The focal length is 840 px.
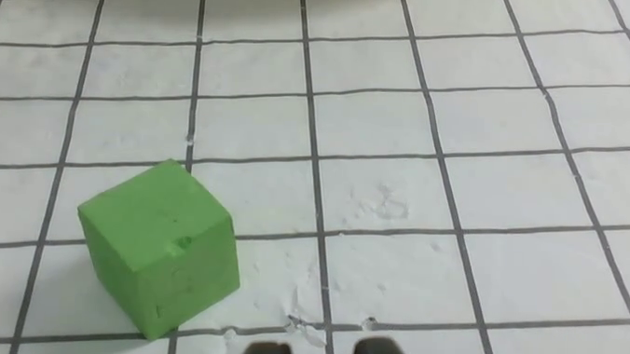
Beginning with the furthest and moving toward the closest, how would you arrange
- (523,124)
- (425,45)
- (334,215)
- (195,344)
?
(425,45) → (523,124) → (334,215) → (195,344)

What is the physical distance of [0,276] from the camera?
280 mm

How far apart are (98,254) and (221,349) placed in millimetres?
48

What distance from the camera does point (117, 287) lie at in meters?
0.259

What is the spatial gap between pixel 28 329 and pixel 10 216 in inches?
2.04

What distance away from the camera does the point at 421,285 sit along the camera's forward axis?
0.280m

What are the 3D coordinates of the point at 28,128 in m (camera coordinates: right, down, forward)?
(-0.114, -0.020, 0.334)

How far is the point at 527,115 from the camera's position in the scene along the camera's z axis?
1.130 feet

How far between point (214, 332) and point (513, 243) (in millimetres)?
108

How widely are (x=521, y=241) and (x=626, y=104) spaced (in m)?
0.094

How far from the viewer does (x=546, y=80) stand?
36.2 cm

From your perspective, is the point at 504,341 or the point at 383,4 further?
the point at 383,4

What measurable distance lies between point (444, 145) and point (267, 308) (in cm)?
10.3

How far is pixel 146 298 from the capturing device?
0.246m

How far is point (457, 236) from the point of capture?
0.971ft

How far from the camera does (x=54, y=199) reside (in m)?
0.306

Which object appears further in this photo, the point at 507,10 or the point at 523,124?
the point at 507,10

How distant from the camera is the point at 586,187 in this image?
0.315 metres

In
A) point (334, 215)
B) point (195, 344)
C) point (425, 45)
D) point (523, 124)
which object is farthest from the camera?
point (425, 45)

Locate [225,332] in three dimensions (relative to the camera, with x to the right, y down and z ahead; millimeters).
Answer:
(-28, 49, 265)

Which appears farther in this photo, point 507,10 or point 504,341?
point 507,10

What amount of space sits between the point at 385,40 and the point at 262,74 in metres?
0.061

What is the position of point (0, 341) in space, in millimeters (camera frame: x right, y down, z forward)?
(-98, 51, 261)
